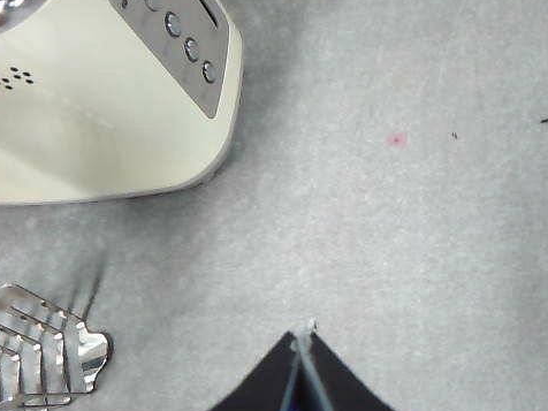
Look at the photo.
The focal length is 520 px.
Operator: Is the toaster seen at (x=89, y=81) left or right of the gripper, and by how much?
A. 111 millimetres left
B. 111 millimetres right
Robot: A. 111 millimetres left
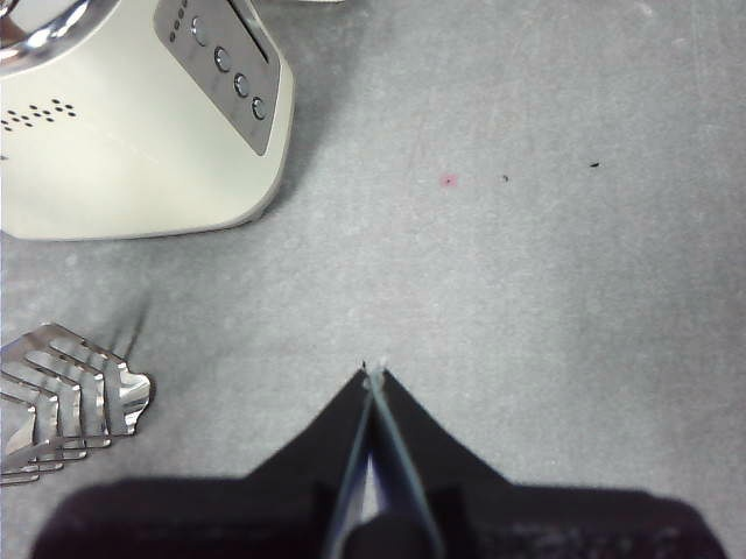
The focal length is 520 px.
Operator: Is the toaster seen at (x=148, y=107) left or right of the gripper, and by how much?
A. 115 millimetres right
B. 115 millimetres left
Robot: B. 115 millimetres left
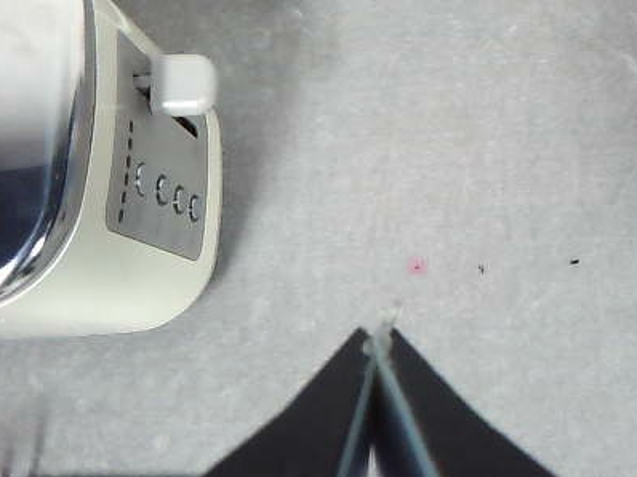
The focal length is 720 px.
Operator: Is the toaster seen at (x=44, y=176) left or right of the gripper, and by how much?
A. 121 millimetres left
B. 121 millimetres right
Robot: A. 121 millimetres left
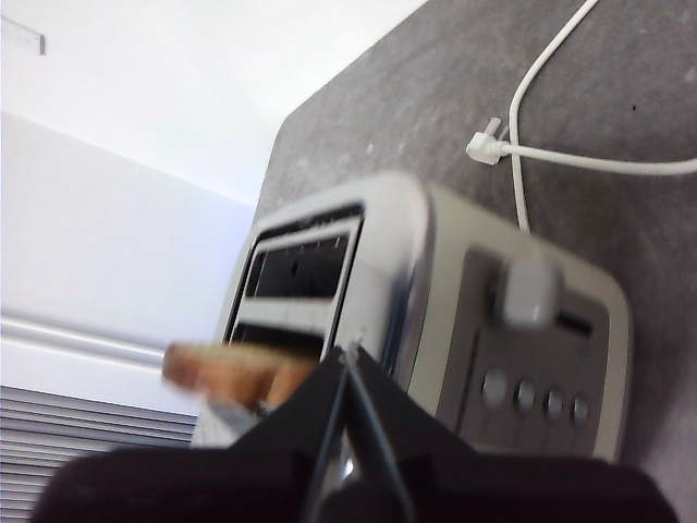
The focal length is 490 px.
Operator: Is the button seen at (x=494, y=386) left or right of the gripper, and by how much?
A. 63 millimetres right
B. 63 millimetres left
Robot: A. 63 millimetres right
